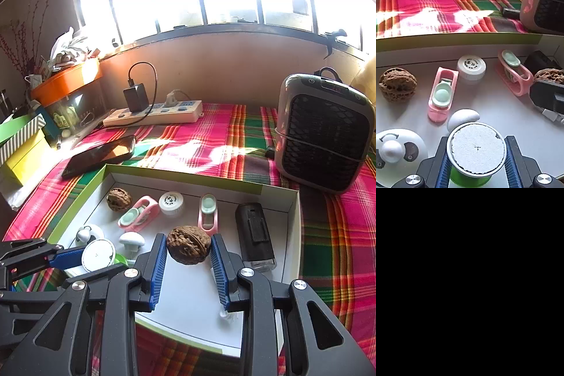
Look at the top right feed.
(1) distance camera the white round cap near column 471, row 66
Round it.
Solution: Looks like 0.18 m.
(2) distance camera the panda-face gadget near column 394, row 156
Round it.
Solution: Looks like 0.11 m.
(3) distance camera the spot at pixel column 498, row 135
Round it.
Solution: Looks like 0.11 m.
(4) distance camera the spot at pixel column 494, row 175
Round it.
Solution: Looks like 0.14 m.
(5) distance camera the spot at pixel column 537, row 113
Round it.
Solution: Looks like 0.18 m.
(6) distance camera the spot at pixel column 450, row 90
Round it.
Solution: Looks like 0.15 m.
